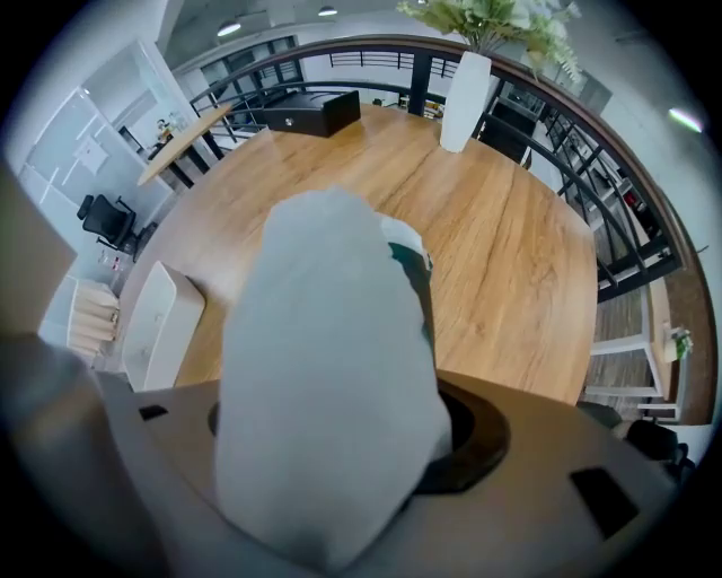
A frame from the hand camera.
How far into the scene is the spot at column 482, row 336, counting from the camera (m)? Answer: 0.184 m
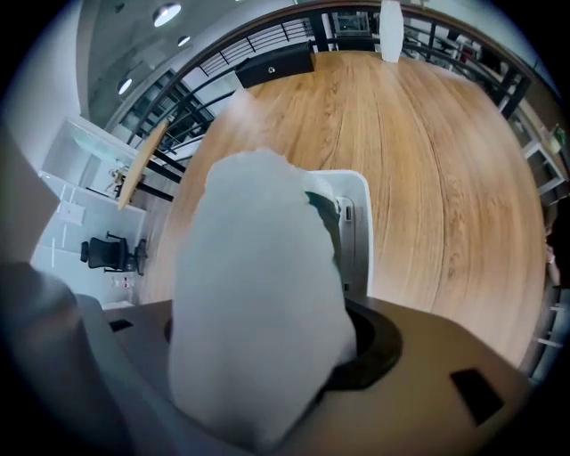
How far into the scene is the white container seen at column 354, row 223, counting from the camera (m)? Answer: 0.137 m
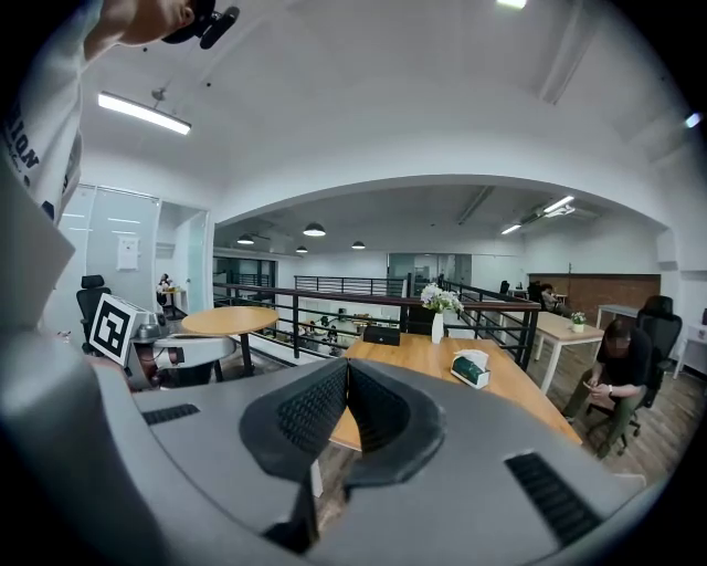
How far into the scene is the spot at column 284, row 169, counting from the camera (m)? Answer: 2.010 m
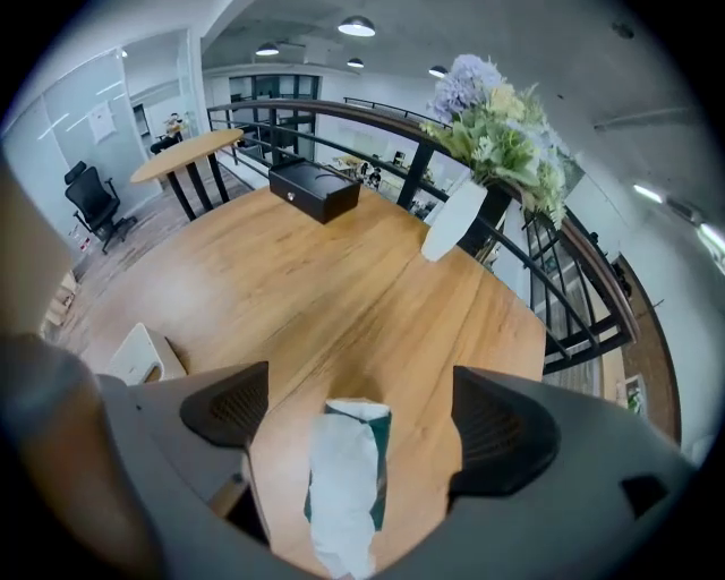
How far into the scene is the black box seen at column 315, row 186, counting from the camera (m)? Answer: 0.399 m
